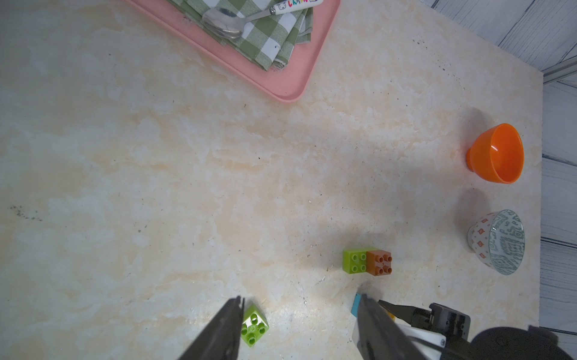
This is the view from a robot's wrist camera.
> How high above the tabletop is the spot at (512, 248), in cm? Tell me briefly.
Relative to the tabletop, the height of the spot at (512, 248) is 4.6 cm.
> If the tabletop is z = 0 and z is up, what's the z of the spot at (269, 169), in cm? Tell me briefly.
Measured up from the tabletop, the spot at (269, 169) is at 0.0 cm.
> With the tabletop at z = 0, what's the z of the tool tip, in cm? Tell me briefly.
The tool tip's height over the tabletop is 19.2 cm.
